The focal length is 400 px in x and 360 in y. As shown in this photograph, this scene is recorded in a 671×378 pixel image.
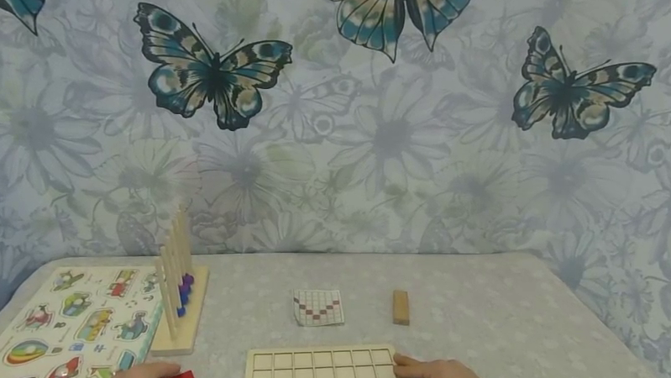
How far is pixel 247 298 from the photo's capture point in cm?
68.5

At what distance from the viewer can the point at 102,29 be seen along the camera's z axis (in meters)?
0.574

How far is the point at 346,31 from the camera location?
2.001 feet

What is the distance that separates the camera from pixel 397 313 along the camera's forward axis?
0.683 m

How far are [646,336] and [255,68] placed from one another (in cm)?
75.2

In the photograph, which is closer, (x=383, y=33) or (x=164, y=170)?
(x=383, y=33)

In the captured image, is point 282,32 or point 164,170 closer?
point 282,32

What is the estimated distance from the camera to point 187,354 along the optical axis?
0.578 metres

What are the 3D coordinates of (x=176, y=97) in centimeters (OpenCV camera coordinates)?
(-25.8, -16.6, 64.7)

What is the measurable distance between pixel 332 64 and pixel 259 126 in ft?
0.547

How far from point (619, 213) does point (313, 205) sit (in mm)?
529

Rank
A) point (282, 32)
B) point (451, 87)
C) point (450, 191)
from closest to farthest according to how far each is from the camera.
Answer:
point (282, 32), point (451, 87), point (450, 191)

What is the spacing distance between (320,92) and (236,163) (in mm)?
198

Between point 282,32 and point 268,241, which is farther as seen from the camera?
point 268,241

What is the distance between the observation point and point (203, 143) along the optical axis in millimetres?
690

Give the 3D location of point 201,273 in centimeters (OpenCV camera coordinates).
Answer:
(-24.8, 17.4, 73.5)

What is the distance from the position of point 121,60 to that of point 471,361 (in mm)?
725

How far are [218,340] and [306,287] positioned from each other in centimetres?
18.3

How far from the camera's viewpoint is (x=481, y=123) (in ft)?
2.340

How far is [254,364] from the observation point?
0.565m

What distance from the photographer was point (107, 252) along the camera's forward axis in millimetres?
770

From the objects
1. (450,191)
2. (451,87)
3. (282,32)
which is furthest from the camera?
(450,191)

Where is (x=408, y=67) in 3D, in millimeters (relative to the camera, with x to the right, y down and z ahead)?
(117, -219, 657)
